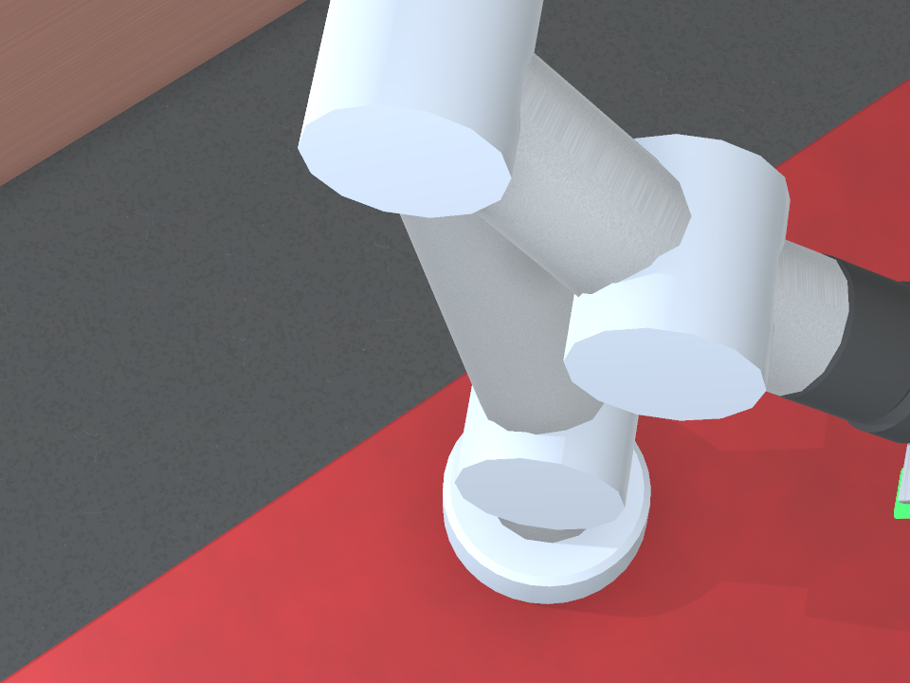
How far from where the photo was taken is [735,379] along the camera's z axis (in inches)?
45.15

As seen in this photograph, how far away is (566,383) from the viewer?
130.5cm

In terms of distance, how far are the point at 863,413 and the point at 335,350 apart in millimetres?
1416

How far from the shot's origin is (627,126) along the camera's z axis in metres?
2.709

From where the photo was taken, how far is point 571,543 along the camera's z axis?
57.66 inches

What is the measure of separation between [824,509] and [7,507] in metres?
1.196

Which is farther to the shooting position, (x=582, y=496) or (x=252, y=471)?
(x=252, y=471)

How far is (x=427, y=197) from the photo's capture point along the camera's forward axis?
1.110 metres

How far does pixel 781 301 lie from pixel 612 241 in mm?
89

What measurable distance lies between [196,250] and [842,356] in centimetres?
152.6

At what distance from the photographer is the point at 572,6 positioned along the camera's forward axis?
277.4 cm

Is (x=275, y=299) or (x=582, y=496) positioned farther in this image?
(x=275, y=299)

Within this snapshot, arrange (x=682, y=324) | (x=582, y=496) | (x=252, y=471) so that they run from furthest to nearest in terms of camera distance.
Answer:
(x=252, y=471) → (x=582, y=496) → (x=682, y=324)

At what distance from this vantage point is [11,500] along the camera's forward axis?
99.46 inches

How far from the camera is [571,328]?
115.9 centimetres

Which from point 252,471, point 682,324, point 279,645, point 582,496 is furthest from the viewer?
point 252,471

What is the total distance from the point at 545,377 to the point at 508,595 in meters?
0.230

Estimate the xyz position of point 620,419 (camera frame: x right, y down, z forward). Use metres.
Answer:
(0.085, 0.040, 1.362)

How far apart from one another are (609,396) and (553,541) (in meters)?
0.292

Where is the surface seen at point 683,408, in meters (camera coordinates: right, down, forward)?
(0.101, 0.030, 1.180)

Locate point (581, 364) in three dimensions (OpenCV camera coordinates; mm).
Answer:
(55, 10, 1158)

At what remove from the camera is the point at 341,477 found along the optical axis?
4.986ft

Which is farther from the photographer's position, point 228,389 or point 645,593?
point 228,389
